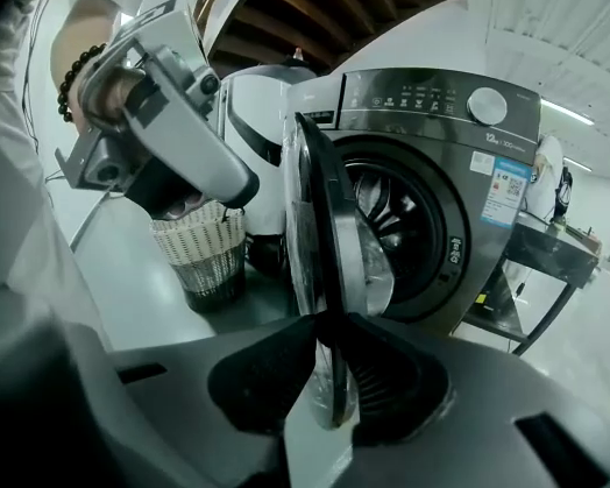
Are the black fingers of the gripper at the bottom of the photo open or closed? Closed
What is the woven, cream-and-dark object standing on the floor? A basket
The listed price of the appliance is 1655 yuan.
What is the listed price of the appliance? 1655 yuan
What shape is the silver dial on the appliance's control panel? The silver dial is round.
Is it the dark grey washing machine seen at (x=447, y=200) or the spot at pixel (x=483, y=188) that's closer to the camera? spot at pixel (x=483, y=188)
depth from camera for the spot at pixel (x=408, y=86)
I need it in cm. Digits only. 21.0
